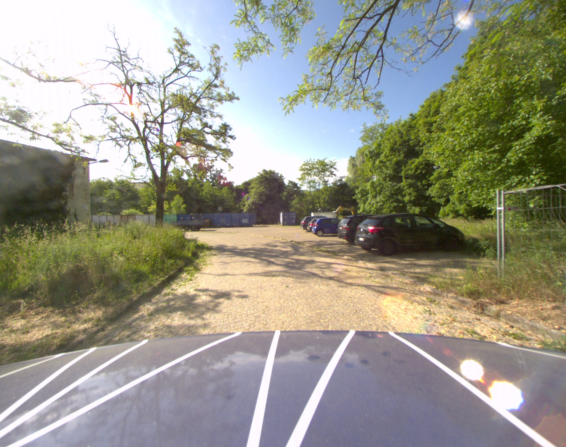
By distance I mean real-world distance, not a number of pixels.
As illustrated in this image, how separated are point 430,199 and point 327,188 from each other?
26238 mm

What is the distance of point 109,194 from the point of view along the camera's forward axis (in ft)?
181

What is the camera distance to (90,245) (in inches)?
237

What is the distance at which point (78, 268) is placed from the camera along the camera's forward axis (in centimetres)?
475

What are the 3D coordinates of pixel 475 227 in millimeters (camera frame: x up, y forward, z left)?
(-203, 10226, -8709)

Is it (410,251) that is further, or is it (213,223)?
(213,223)

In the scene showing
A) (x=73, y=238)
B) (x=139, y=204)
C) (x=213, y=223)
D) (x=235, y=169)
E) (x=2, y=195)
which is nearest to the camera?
(x=73, y=238)

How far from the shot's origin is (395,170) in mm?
29074

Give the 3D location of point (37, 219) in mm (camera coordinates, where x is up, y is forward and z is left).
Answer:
(207, 11120, 12702)

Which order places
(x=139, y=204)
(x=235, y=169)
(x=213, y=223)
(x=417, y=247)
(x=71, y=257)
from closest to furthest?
(x=71, y=257) → (x=417, y=247) → (x=235, y=169) → (x=213, y=223) → (x=139, y=204)

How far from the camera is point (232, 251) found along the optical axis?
11598 millimetres

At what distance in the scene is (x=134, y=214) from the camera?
43630 mm

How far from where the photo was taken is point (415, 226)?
8767 mm

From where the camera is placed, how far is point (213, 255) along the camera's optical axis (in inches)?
424

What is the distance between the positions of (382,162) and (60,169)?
34.6m

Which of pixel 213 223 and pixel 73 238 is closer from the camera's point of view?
pixel 73 238

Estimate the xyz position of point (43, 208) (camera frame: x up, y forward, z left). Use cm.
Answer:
(81, 1145, 1276)

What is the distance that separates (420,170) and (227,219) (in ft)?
97.7

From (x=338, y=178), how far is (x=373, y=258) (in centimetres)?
4710

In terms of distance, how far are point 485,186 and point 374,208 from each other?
18.7 m

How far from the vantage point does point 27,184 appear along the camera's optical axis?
1072cm

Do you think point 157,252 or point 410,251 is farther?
point 410,251

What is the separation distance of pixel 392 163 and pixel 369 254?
2435 centimetres
